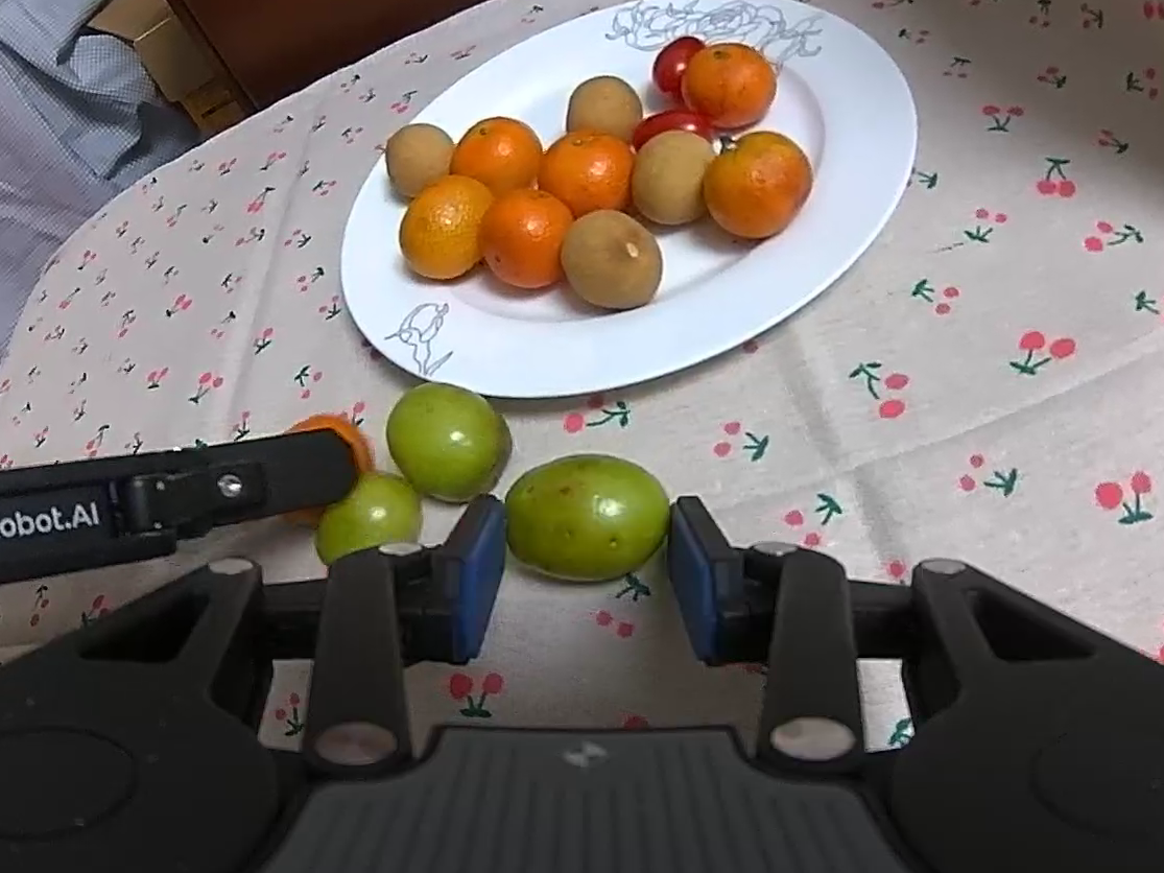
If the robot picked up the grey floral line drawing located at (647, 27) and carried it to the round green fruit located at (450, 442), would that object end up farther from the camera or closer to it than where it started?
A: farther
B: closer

B

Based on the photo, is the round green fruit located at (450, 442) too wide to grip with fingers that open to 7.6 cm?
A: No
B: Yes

A

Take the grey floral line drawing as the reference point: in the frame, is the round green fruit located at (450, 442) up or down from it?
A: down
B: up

A

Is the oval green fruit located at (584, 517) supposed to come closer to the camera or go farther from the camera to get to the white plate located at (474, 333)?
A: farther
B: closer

A

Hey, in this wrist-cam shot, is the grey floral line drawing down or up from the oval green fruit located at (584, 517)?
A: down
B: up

B

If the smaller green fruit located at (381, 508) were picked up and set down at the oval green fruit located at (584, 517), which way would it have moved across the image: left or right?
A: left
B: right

B

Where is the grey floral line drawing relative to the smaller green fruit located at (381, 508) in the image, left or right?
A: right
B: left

A

